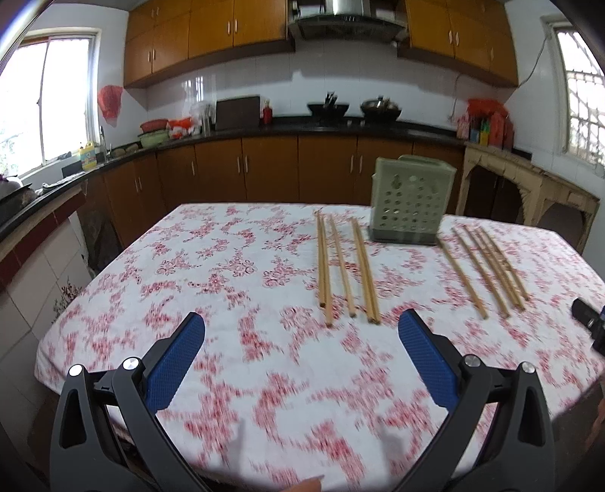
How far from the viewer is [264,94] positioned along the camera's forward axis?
5.702 ft

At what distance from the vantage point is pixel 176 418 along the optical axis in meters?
0.138

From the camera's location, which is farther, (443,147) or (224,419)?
(443,147)

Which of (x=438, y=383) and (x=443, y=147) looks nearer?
(x=438, y=383)

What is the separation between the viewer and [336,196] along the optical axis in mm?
1581

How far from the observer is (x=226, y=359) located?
7.95 inches

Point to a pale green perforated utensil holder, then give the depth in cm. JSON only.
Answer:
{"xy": [408, 200], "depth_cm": 34.7}

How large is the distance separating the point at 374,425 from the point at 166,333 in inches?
9.19

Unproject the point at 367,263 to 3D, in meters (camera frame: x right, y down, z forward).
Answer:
(0.097, 0.025, 0.336)

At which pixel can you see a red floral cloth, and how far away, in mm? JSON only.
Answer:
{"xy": [226, 265], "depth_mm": 341}

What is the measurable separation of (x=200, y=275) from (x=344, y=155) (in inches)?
53.09

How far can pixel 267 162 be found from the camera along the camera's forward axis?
1501 mm

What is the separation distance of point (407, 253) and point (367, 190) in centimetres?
126.5

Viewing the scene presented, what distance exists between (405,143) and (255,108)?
4.215 feet

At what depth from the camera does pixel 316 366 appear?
0.650 ft

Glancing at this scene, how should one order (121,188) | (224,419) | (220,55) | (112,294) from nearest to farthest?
1. (224,419)
2. (112,294)
3. (121,188)
4. (220,55)

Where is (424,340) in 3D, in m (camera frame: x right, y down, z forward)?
(0.053, 0.040, 0.084)

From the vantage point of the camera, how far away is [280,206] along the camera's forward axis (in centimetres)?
51.8

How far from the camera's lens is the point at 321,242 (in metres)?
0.392
